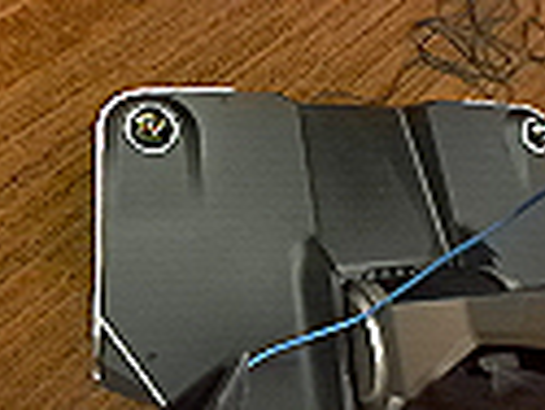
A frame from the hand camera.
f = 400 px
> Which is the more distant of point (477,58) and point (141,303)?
point (477,58)
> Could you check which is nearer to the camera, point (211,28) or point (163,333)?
point (163,333)
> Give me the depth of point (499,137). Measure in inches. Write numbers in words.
twenty-two inches
